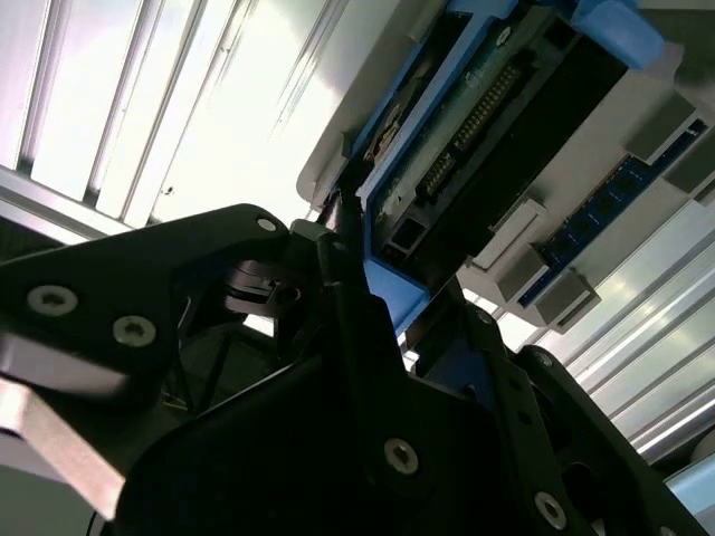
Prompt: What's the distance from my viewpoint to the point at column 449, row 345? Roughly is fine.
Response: Approx. 119 millimetres

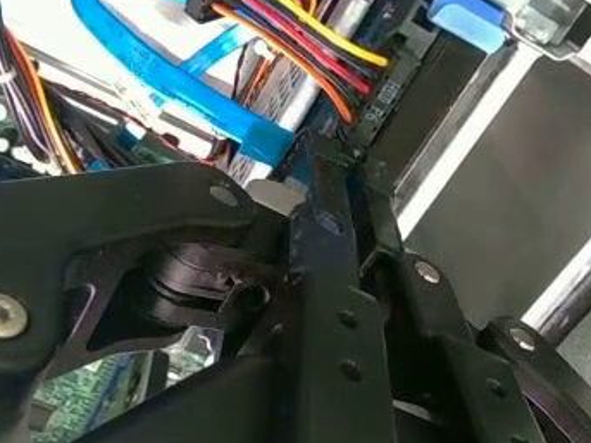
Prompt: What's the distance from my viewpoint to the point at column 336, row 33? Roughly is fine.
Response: Approx. 152 millimetres

